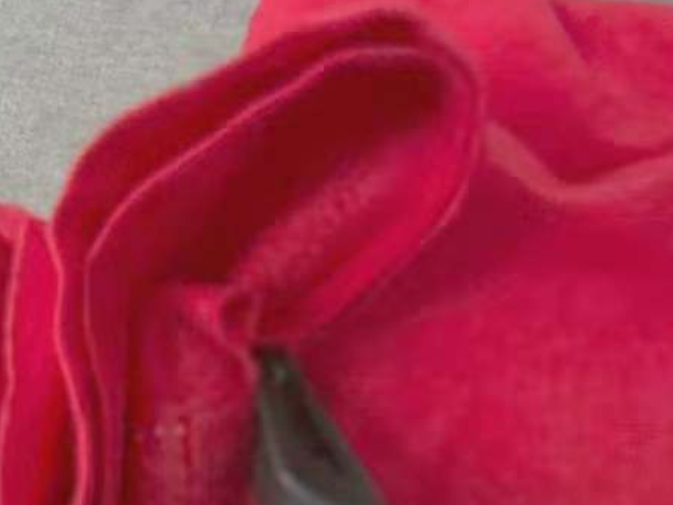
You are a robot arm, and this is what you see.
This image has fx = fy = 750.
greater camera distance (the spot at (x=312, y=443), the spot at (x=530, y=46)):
the spot at (x=530, y=46)
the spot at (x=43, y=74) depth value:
24.1 cm
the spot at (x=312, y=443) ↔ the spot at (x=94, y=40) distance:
18.3 cm
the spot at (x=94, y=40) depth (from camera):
23.2 cm
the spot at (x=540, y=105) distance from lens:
13.9 cm
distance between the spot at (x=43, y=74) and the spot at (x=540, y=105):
16.9 cm
